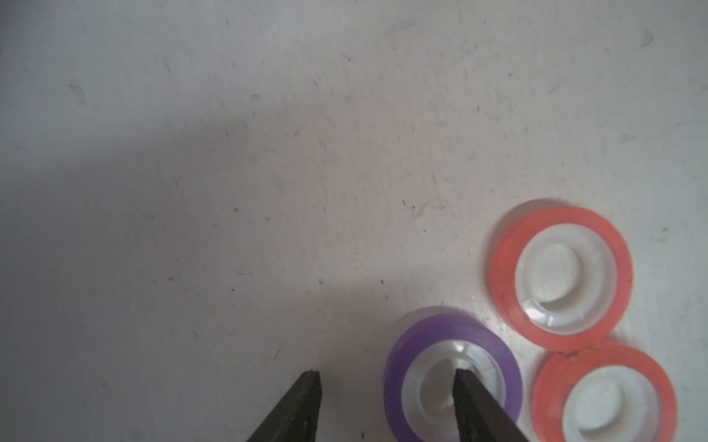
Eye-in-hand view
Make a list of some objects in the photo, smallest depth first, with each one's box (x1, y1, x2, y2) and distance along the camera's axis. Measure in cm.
purple tape roll: [384, 314, 523, 442]; 9.4 cm
red tape roll: [489, 207, 633, 351]; 9.5 cm
red tape roll: [531, 339, 677, 442]; 9.8 cm

